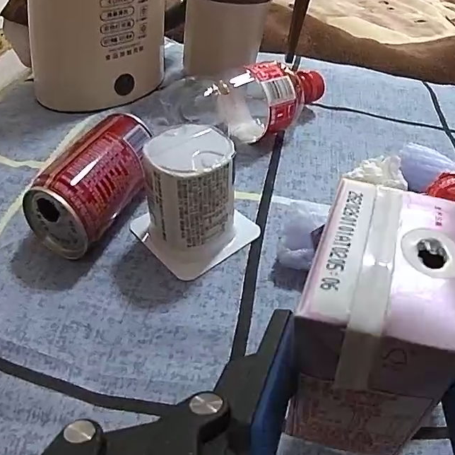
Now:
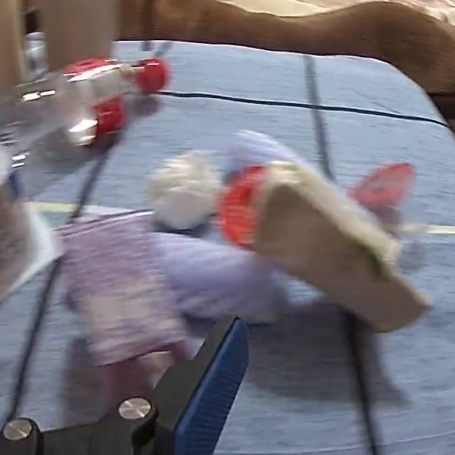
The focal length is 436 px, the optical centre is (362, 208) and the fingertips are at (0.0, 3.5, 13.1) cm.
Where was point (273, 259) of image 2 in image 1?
out of view
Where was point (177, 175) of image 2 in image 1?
[371, 174]
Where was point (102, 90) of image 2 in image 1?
[279, 93]
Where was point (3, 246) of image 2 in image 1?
[212, 223]
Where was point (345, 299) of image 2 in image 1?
out of view
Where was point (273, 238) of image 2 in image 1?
out of view
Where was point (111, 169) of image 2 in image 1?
[287, 166]
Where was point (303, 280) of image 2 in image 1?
out of view
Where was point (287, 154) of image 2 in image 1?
out of view
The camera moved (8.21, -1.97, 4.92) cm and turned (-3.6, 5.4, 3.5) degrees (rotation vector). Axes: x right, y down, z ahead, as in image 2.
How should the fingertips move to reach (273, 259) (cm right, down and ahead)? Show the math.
In image 1: out of view, so can't triangulate
Estimated depth: about 17.9 cm
Right of the camera = (x - centre x) * depth / focal length = (273 - 362) * 17.9 / 436 = -3.7 cm
Down from the camera = (y - centre y) * depth / focal length = (259 - 208) * 17.9 / 436 = 2.1 cm
Offset = (right, down, depth) - fingertips = (-3.7, 2.1, 17.9) - (0.0, 3.5, 13.1) = (-3.7, -1.4, 4.8) cm
Would closing now pinch that exact spot? no
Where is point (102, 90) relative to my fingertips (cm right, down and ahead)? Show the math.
In image 1: (279, 93)
Lens distortion: too large to triangulate
Estimated depth: about 25.4 cm
Right of the camera: about -18.0 cm
Down from the camera: about -8.1 cm
Offset = (right, down, depth) - fingertips = (-18.0, -8.1, 25.4) - (0.0, 3.5, 13.1) = (-18.0, -11.6, 12.3) cm
Would closing now pinch that exact spot? no
